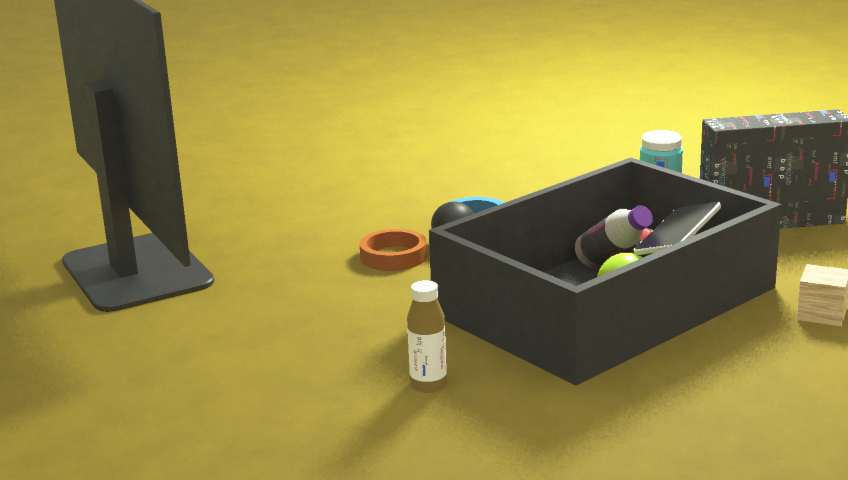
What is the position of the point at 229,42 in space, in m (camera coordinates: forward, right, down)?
(3.070, -0.455, -0.462)

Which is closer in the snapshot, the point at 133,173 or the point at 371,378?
the point at 371,378

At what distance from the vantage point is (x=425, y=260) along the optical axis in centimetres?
187.7

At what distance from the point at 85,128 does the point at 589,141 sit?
34.61 inches

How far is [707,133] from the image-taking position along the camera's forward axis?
1.894 m

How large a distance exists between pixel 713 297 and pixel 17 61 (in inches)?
75.21

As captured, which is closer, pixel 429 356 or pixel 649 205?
pixel 429 356

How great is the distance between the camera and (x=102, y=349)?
1.663 m

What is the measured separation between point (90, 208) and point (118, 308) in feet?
1.326

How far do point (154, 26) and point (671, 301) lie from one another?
698 millimetres

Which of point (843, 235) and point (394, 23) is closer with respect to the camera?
point (843, 235)

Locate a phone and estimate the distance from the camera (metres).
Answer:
[677,227], 1.699 metres

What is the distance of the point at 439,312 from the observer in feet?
4.928

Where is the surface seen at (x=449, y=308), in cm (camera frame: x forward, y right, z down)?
(168.3, 3.3, 8.8)

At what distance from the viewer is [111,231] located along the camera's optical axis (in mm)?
1827

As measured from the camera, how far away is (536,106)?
2524 millimetres

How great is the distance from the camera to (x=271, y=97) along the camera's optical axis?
264.8cm

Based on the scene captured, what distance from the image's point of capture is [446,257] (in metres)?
1.657
